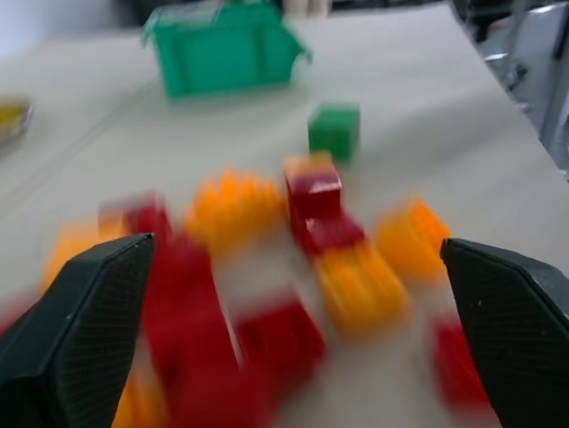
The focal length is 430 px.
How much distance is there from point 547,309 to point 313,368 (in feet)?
0.398

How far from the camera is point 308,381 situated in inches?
6.85

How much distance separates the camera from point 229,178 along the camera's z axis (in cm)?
26.4

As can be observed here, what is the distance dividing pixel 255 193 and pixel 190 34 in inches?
10.94

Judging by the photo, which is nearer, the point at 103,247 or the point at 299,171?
the point at 103,247

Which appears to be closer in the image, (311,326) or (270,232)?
(311,326)

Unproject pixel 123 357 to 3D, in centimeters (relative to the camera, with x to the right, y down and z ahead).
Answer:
(-3.1, 2.8, 8.0)

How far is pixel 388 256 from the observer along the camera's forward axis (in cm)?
21.6

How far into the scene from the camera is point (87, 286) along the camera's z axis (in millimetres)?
68

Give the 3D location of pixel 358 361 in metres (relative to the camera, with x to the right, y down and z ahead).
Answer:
(0.031, 0.062, 0.179)

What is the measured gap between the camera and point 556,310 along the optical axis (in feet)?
0.219

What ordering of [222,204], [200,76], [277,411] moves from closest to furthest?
[277,411]
[222,204]
[200,76]

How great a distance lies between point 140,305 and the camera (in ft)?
0.301

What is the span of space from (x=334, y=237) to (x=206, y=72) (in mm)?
325

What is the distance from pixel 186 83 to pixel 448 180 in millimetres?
319

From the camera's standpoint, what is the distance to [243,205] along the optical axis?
24.4 cm

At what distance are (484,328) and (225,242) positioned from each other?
17.0 cm

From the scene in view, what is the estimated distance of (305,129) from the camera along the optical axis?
1.255ft

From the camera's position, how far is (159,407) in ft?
0.476

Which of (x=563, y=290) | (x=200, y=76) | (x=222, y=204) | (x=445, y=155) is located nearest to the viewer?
(x=563, y=290)

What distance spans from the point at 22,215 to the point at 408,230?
27.5cm

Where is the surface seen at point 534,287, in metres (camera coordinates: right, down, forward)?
(0.042, 0.012, 0.072)
